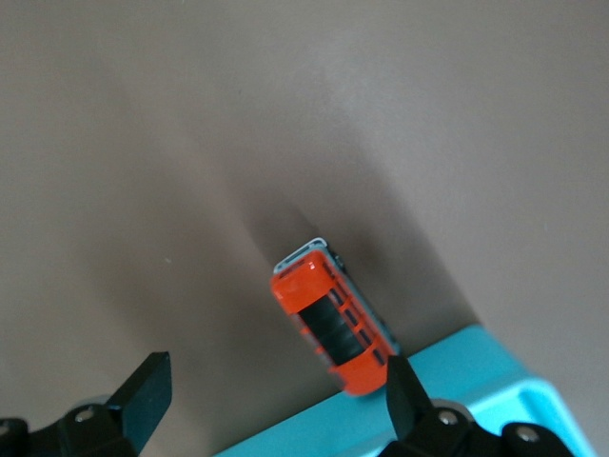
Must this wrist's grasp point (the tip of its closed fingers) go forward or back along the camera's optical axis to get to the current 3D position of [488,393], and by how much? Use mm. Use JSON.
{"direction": "forward", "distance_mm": 50}

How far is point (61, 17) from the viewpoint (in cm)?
30.4

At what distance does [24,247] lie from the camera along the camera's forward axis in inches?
13.70

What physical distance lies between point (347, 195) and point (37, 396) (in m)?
0.378

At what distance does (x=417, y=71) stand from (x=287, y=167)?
0.122 meters

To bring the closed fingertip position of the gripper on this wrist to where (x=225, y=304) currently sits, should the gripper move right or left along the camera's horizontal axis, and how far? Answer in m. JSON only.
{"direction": "left", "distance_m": 0.063}

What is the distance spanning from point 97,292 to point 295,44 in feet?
0.933

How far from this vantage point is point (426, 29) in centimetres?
26.9

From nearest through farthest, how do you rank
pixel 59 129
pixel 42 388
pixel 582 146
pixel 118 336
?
pixel 582 146, pixel 59 129, pixel 118 336, pixel 42 388

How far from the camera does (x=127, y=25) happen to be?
29.8 cm

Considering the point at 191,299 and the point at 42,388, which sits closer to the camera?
the point at 191,299

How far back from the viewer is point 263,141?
0.983 ft

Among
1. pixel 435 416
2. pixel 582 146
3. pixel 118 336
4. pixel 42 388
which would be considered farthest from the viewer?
pixel 42 388

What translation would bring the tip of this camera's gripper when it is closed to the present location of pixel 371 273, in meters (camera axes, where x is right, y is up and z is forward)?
(0.065, 0.023, 0.143)

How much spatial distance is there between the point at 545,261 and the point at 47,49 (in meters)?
0.446

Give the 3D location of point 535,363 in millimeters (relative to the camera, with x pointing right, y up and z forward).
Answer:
(189, -110, 301)

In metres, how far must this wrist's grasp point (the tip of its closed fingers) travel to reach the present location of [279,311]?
0.161

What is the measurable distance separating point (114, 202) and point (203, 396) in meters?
0.199

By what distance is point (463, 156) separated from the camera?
0.922 ft

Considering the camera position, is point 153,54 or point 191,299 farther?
point 191,299

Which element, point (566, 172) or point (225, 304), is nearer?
point (566, 172)

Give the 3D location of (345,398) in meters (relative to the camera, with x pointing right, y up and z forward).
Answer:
(0.033, -0.142, 0.310)

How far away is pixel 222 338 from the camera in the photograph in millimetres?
336

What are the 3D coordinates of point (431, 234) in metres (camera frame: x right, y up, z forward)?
(0.100, -0.004, 0.295)

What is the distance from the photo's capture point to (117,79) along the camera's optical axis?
307 millimetres

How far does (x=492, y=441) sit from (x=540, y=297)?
23.4 cm

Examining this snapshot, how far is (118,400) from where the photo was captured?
4.53 inches
